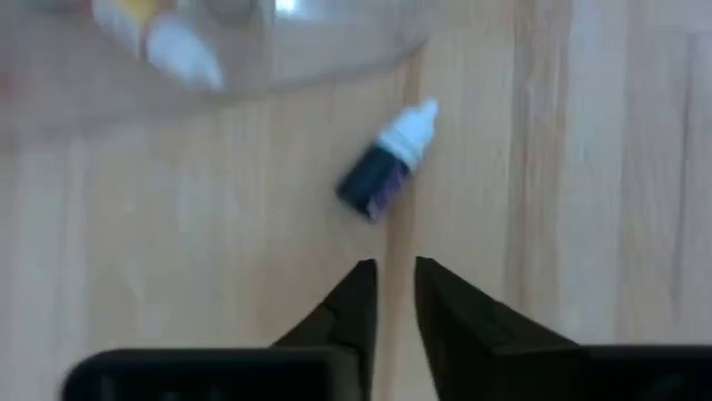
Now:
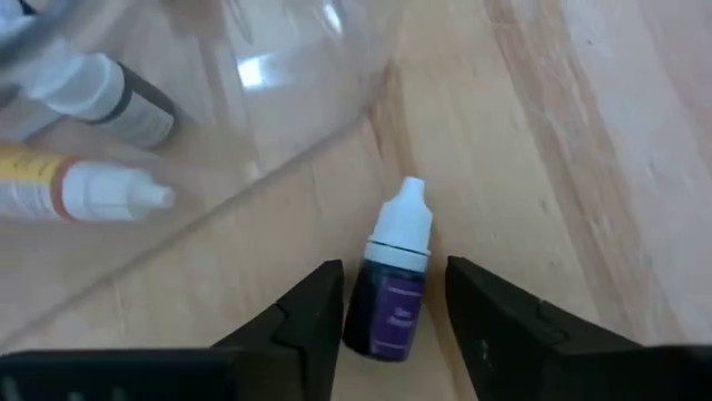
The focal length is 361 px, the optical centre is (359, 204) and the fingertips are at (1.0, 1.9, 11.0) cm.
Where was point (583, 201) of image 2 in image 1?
[528, 156]
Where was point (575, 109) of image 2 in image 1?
[551, 89]
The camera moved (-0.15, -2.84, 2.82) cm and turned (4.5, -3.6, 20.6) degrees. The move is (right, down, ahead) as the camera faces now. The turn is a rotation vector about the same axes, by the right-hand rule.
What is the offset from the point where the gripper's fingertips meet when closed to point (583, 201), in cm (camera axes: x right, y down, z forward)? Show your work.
Match in image 1: (528, 156)
Lens distortion: small
Without the rotation = (528, 156) rotated by (-4.5, 3.6, -20.6) degrees = (530, 122)
Disparity in y = 122 - 201 = -79 px
Pixels from centre = 122 - 204 = -82 px
Depth = (focal length · move down - pixels from centre · move ahead) / disparity = (361 · (-2.84) - (-82) · 2.82) / (-79) = (-1025.24 - (-231.24)) / (-79) = -794 / (-79) = 10.1 cm
Right of the camera = (x - centre x) · depth / focal length = (583 - 359) · 10.1 / 361 = 6.3 cm
Down from the camera = (y - centre y) · depth / focal length = (201 - 204) · 10.1 / 361 = -0.1 cm
From the fingertips = (right, down, depth) - fingertips = (6.3, -0.1, 10.1) - (1.0, 1.9, 11.0) = (5.3, -2.0, -0.9) cm
Between the fingers? no
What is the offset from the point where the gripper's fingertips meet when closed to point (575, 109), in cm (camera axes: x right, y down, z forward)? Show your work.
Match in image 1: (551, 89)
Lens distortion: small
Without the rotation = (551, 89) rotated by (-4.5, 3.6, -20.6) degrees = (526, 52)
Disparity in y = 52 - 109 = -57 px
Pixels from centre = 52 - 204 = -152 px
Depth = (focal length · move down - pixels from centre · move ahead) / disparity = (361 · (-2.84) - (-152) · 2.82) / (-57) = (-1025.24 - (-428.64)) / (-57) = -596.6 / (-57) = 10.5 cm
Right of the camera = (x - centre x) · depth / focal length = (575 - 359) · 10.5 / 361 = 6.3 cm
Down from the camera = (y - centre y) · depth / focal length = (109 - 204) · 10.5 / 361 = -2.8 cm
From the fingertips = (right, down, depth) - fingertips = (6.3, -2.8, 10.5) - (1.0, 1.9, 11.0) = (5.3, -4.7, -0.5) cm
Between the fingers? no
